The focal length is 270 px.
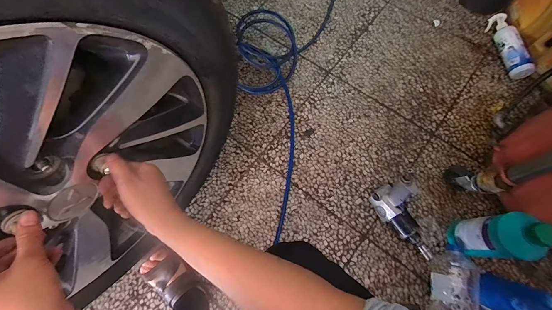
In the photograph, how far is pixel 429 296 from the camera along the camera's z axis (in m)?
0.707

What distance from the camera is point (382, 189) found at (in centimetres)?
74.3

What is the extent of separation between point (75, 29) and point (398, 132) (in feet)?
2.758

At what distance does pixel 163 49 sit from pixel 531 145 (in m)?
1.026

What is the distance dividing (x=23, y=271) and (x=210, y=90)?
316mm

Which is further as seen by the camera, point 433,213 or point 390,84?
point 390,84

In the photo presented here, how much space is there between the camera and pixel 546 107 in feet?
2.520

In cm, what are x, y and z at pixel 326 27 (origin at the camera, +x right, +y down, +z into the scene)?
(18.6, -47.0, 98.7)

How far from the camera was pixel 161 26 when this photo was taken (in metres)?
0.289

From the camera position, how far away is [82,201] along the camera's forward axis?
35.9 centimetres

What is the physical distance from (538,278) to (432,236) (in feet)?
0.897

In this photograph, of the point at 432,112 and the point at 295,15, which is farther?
the point at 295,15

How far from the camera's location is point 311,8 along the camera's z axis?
3.322ft

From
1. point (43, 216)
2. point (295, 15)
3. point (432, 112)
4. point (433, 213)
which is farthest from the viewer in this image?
point (295, 15)

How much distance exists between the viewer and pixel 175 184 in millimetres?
547

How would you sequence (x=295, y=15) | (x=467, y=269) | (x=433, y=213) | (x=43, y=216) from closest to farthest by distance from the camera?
(x=43, y=216)
(x=467, y=269)
(x=433, y=213)
(x=295, y=15)

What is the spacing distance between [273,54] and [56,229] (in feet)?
2.600

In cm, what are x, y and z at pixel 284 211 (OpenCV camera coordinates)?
(2.4, 16.6, 79.5)

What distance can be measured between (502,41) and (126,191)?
120.2 centimetres

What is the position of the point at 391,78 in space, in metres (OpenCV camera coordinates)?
(0.391, -0.260, 0.914)

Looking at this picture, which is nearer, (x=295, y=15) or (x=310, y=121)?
(x=310, y=121)

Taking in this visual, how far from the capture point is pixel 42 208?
32.9 centimetres

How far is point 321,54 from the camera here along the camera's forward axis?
0.957 metres
